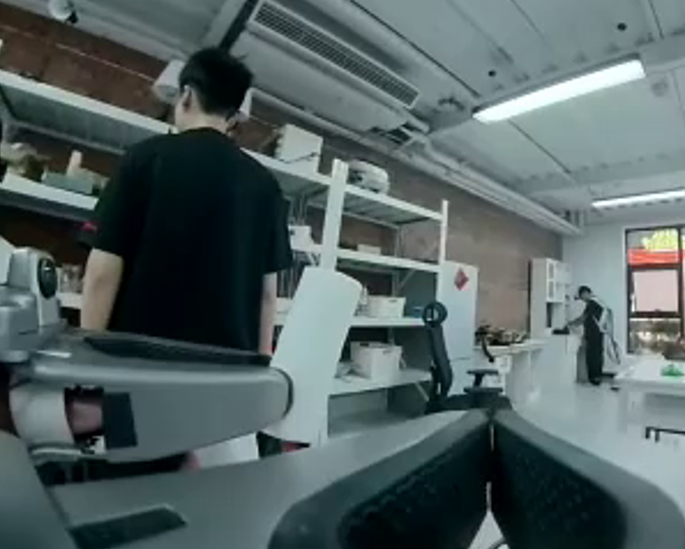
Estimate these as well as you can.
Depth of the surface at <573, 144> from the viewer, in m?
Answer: Approx. 2.859 m
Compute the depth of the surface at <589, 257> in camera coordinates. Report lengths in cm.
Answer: Approx. 431.4 cm
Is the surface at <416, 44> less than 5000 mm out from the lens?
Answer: Yes
